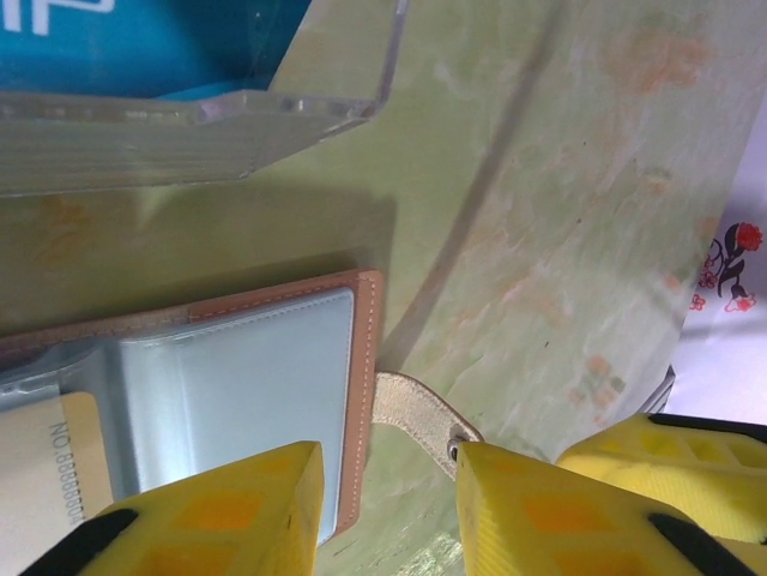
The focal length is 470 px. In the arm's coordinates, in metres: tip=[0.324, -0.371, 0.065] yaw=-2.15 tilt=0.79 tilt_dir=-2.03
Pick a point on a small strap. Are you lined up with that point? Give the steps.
Small strap: at (405, 405)
Where the gripper would land if lowered straight down: (283, 358)
Gap right in the picture ≈ 0.046 m
Gap up in the picture ≈ -0.039 m
Picture right, in the arm's axes = (cos(yaw), sin(yaw)) = (cos(-2.15), sin(-2.15)) = (-0.547, -0.837)
Picture up, in the arm's axes = (-sin(yaw), cos(yaw)) = (0.837, -0.547)
Move = gap right * picture right + gap up * picture up = 0.046 * (-0.547, -0.837) + (-0.039) * (0.837, -0.547) = (-0.058, -0.017) m
Goal = tip + move = (0.324, -0.371) + (-0.058, -0.017) = (0.266, -0.388) m
Distance to move = sqrt((-0.058)^2 + (-0.017)^2) = 0.060 m
Lined up (within 0.02 m)? 0.060 >= 0.02, so no
